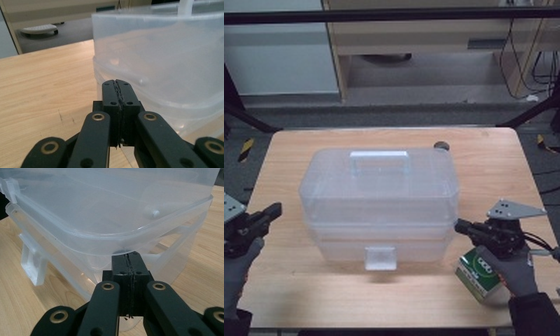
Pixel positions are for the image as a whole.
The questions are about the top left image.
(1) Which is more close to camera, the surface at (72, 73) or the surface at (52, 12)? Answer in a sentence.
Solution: Checking the surface at (72, 73) against the surface at (52, 12), the one with less depth is the surface at (72, 73).
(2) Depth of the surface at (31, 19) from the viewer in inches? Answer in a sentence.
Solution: The surface at (31, 19) appears at a camera distance of 48.0 inches.
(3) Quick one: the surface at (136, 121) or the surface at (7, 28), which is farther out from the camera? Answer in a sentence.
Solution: Comparing the surface at (7, 28) with the surface at (136, 121), the object at greater depth is the surface at (7, 28).
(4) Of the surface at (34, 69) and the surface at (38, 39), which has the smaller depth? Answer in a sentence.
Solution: Looking at the surface at (34, 69) and the surface at (38, 39), what sits nearer the lens is the surface at (34, 69).
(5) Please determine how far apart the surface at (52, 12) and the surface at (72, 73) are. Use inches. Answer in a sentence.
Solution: Between the surface at (52, 12) and the surface at (72, 73), the distance is 44.8 inches.
